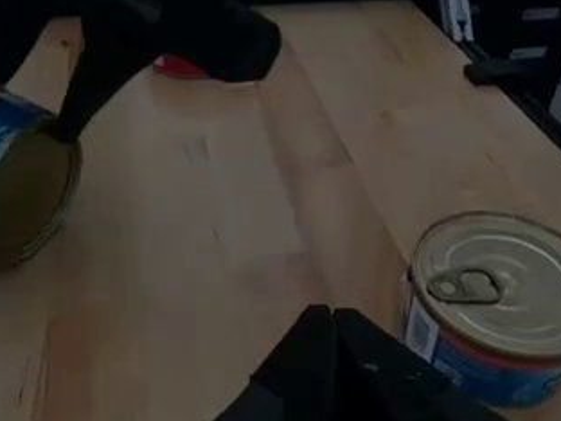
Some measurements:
Input: The surface at (295, 310) to the surface at (56, 267), how far? Answer in m. Digits only.
Output: 0.128
Input: Tell me the distance between the camera and the surface at (22, 344). Answer in m. Digits only.
Output: 0.268
Input: Which object, the surface at (331, 62) or the surface at (299, 420), has more distance to the camera?
Output: surface at (331, 62)
Input: How far does the camera sit from the surface at (340, 227)? Answer in m. Digits only.
Output: 0.338
Input: i need the depth for the surface at (29, 281)
Answer in m. Digits only.
Output: 0.298
Input: At what distance from the camera does the surface at (295, 310) appear? Answer in m. Digits only.
Output: 0.289
Input: Compute the depth of the surface at (56, 267) in camera coordinates. Answer in m. Digits only.
Output: 0.307
